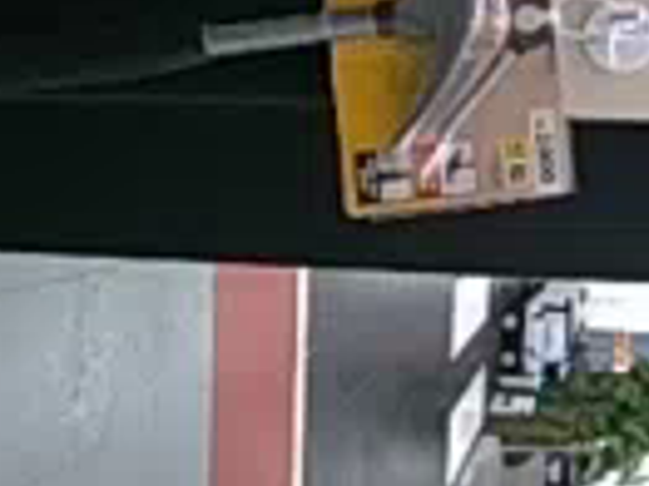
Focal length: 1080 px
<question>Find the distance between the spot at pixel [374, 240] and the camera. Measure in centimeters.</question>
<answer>Approximately 55.0 cm</answer>
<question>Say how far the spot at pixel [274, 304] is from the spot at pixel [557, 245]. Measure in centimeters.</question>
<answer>Approximately 267.1 cm</answer>
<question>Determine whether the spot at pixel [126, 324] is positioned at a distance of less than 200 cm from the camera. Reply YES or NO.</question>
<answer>NO</answer>
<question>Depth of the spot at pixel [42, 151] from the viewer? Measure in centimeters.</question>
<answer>Approximately 60.0 cm</answer>
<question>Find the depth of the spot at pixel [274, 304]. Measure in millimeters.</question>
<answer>Approximately 3178 mm</answer>
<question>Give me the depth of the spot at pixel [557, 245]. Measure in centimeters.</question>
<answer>Approximately 52.4 cm</answer>
